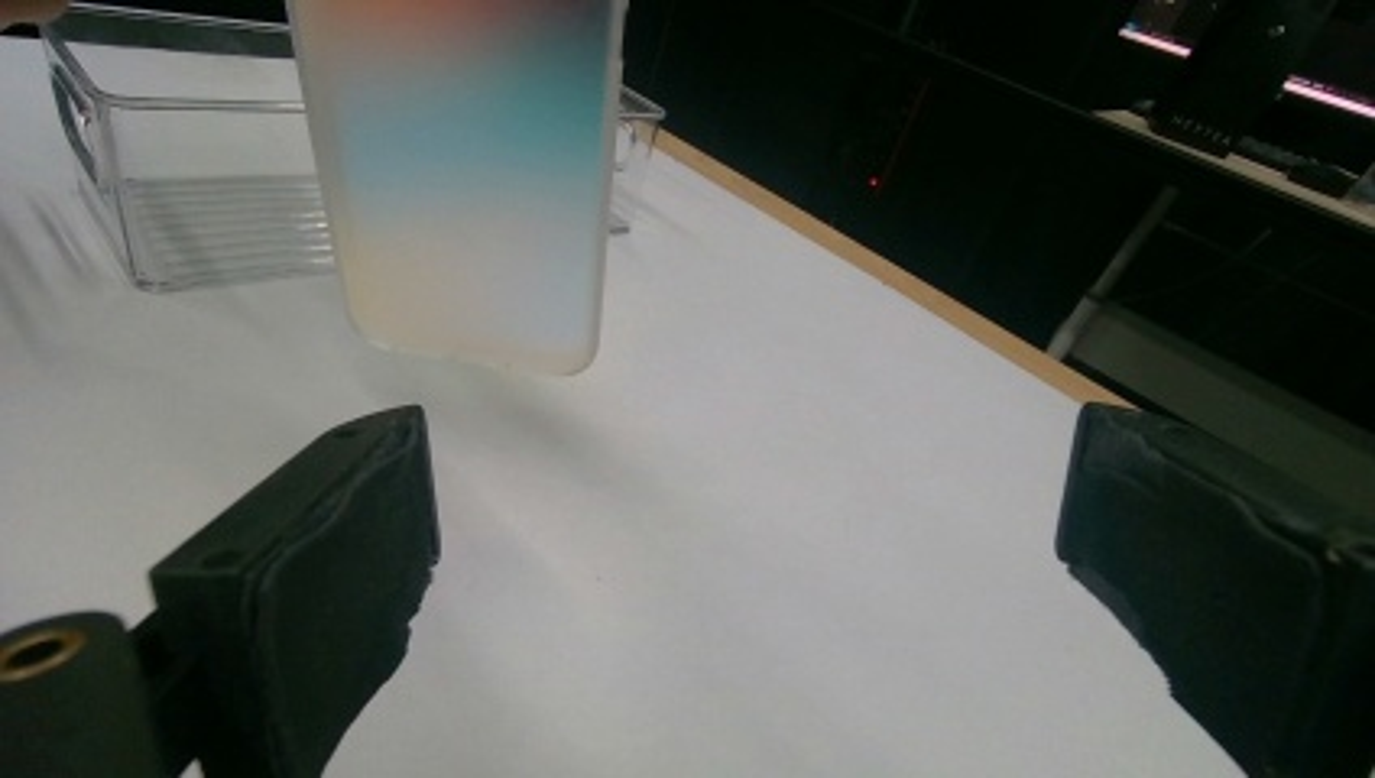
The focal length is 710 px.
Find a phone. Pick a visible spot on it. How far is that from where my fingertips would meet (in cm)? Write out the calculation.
Where the fingertips would meet: pixel (741, 430), depth ~ 11.2 cm
Phone: pixel (462, 89), depth ~ 16.3 cm
Ahead = object depth - fingertip depth = 16.3 - 11.2 = 5.1 cm
Right of the fingertips ~ -6.1 cm
Down from the fingertips ~ -7.6 cm
Distance = sqrt(ahead**2 + right**2 + down**2) = sqrt(5.1**2 + (-6.1)**2 + (-7.6)**2) = 11.0 cm
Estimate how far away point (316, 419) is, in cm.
23.8
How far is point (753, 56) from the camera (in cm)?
179.3
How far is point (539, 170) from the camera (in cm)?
17.3
